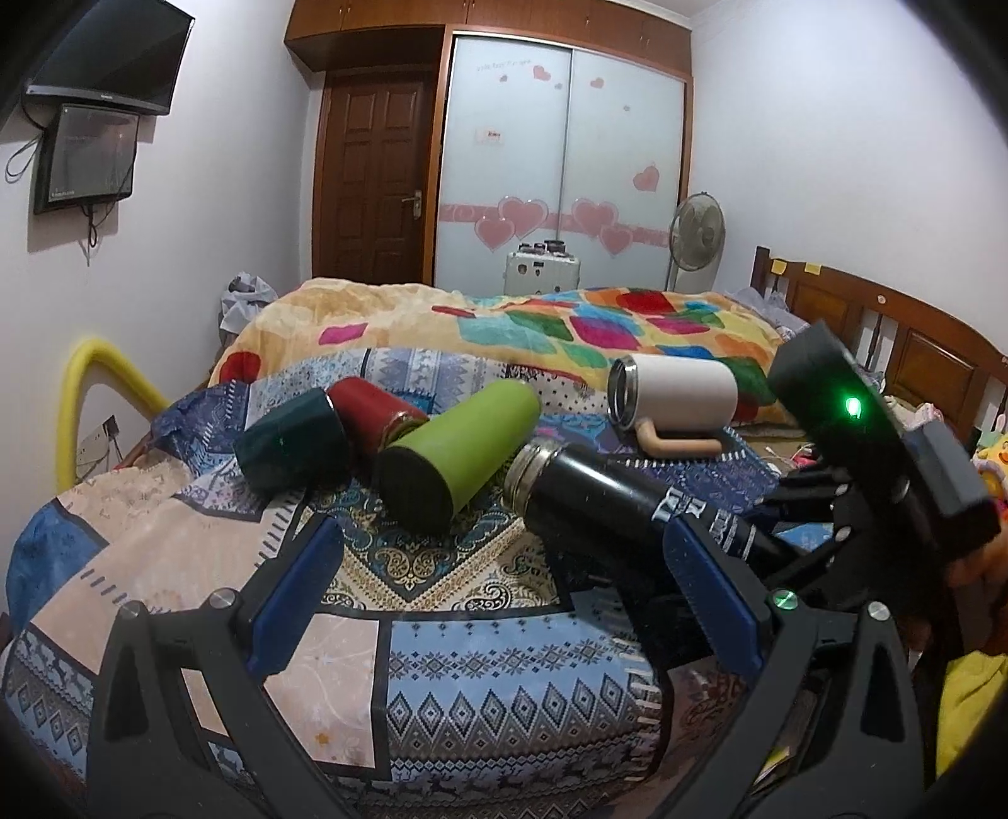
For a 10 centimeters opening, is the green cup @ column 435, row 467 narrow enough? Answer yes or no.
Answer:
Yes.
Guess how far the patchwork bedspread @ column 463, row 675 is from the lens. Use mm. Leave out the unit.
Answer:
155
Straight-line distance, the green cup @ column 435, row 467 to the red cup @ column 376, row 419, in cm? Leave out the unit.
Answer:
9.3
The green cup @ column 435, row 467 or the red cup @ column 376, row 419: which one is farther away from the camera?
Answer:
red cup
